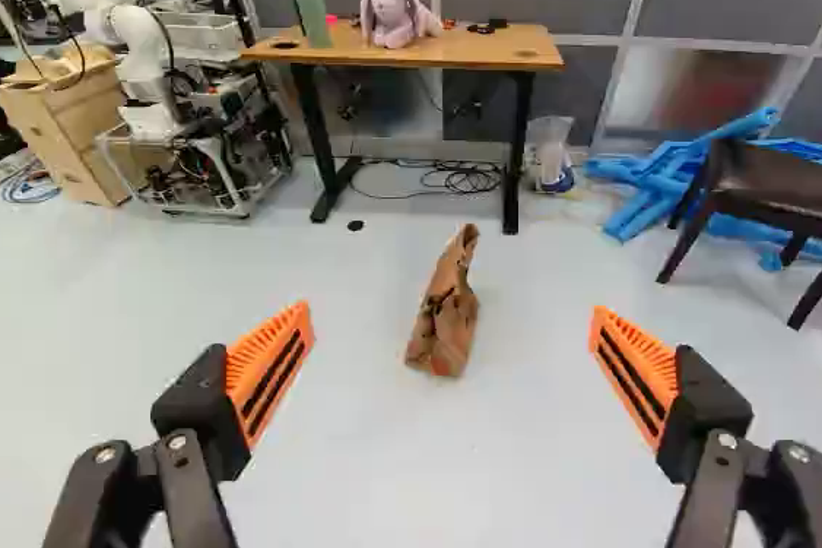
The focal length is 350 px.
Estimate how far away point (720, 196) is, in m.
1.065
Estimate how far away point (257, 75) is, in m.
1.539
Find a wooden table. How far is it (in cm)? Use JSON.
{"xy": [486, 54], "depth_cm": 115.3}
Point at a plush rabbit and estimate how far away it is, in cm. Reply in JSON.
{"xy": [394, 16], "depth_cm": 114.5}
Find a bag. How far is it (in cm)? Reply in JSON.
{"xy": [446, 316], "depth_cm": 93.1}
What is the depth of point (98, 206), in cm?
166.5
